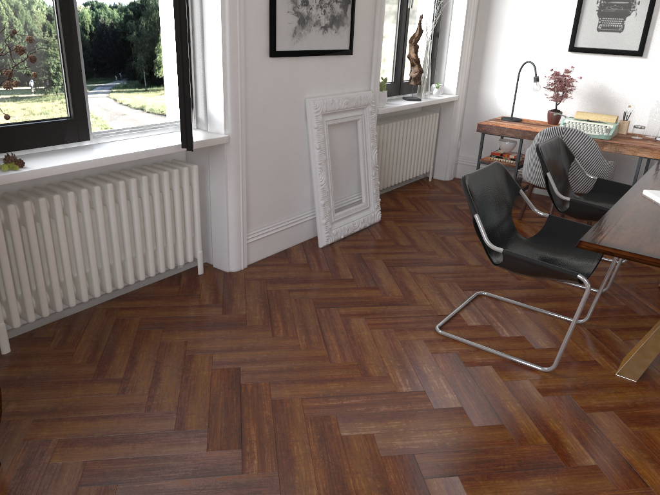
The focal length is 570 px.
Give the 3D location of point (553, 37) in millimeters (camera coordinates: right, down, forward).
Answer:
(2117, -2113, 5417)

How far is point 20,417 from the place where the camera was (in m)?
2.36

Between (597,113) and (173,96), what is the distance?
3.94 m

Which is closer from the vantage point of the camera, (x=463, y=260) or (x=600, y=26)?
(x=463, y=260)

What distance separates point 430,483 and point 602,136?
3712mm

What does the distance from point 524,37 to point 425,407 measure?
4.39 metres

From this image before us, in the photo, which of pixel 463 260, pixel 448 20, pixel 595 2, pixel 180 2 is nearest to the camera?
pixel 180 2

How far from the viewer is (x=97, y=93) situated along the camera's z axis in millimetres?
6272

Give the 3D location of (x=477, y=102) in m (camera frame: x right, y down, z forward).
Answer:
(1.56, -1.66, 6.03)

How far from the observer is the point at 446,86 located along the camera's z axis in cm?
591

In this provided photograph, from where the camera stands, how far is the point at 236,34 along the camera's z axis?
3247 mm

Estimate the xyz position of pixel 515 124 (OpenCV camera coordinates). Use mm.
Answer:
(1723, -1264, 5313)

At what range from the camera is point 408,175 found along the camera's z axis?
5.74 metres

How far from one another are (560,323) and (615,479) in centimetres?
126

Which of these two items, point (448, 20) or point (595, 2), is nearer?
point (595, 2)

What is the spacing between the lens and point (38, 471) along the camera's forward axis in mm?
2089

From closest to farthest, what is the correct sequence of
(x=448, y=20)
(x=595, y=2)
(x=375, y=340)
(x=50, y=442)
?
(x=50, y=442) < (x=375, y=340) < (x=595, y=2) < (x=448, y=20)

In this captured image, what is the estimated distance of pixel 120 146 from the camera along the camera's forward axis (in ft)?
9.85

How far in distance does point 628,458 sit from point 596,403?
36 cm

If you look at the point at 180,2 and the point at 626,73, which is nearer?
the point at 180,2

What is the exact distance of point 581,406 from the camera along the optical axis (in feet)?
8.51

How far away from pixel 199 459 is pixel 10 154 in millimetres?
1701

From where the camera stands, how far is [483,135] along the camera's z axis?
17.5 ft
